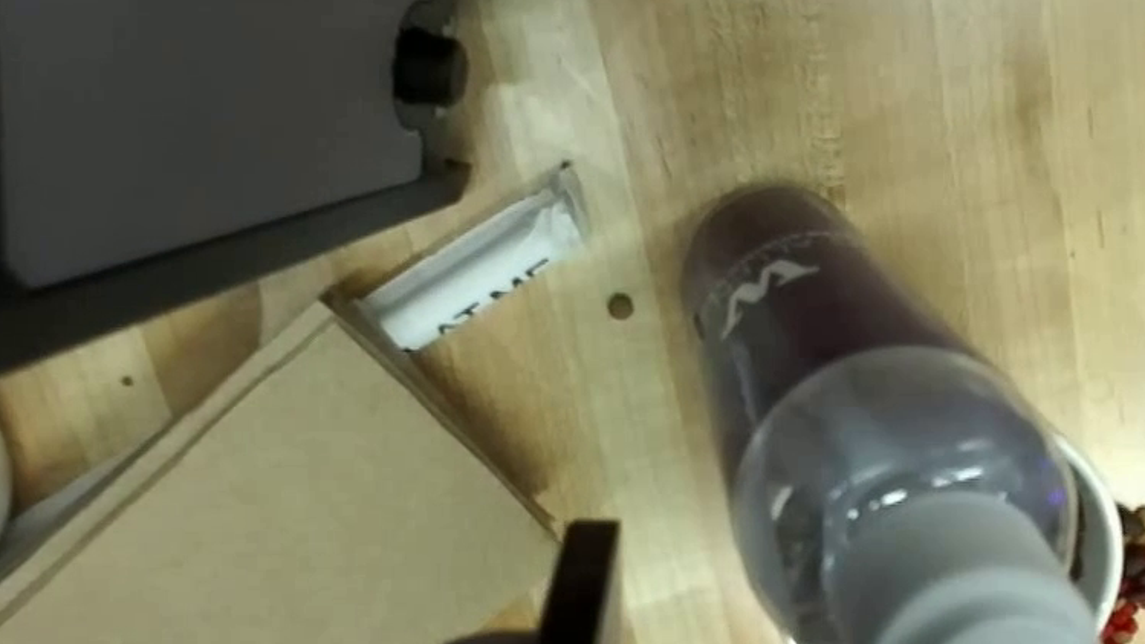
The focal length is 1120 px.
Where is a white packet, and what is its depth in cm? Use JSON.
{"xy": [482, 265], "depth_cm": 27.4}
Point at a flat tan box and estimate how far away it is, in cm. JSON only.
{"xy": [204, 626], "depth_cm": 28.5}
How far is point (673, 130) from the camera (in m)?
0.277
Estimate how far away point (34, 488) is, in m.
0.300
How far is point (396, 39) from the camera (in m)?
0.210
